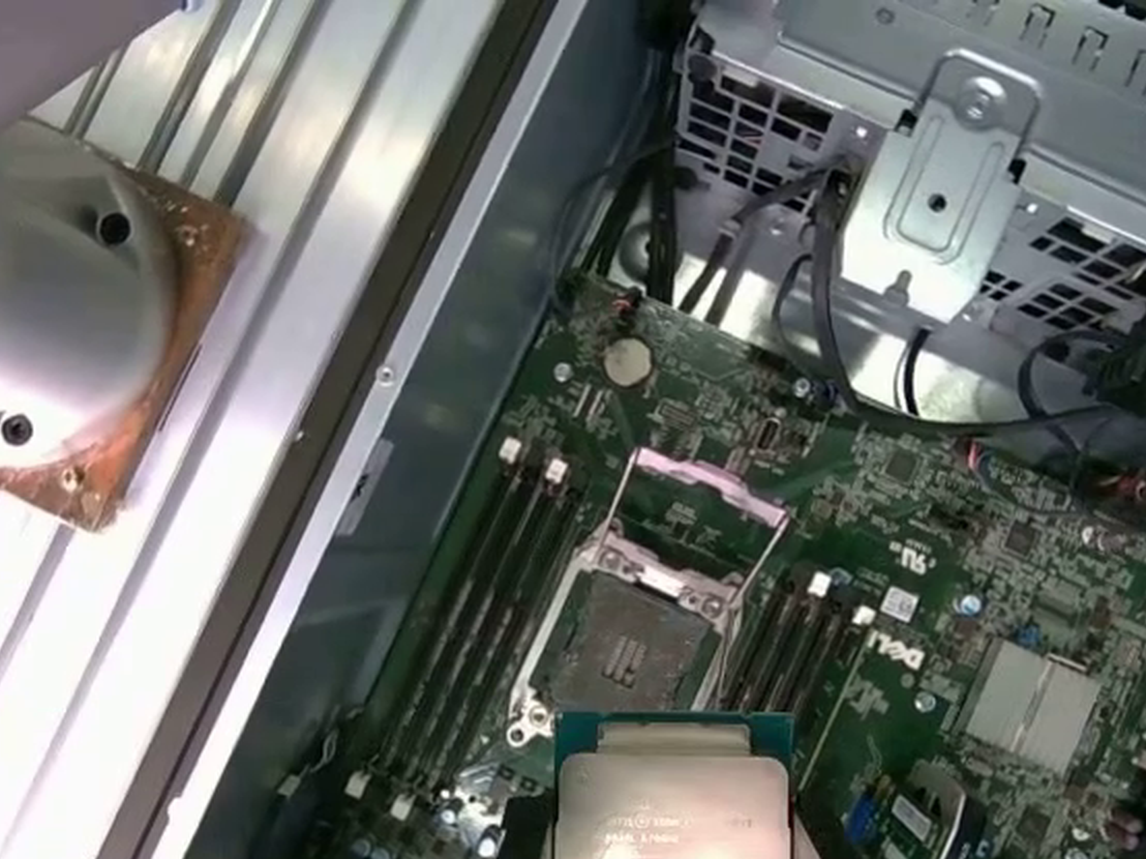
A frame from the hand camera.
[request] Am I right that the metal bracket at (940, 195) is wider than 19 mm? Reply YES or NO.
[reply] YES
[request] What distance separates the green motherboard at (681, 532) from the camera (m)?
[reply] 0.344 m
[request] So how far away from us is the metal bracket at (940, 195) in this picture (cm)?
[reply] 26.8 cm
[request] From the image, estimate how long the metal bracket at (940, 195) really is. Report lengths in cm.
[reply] 8.3 cm
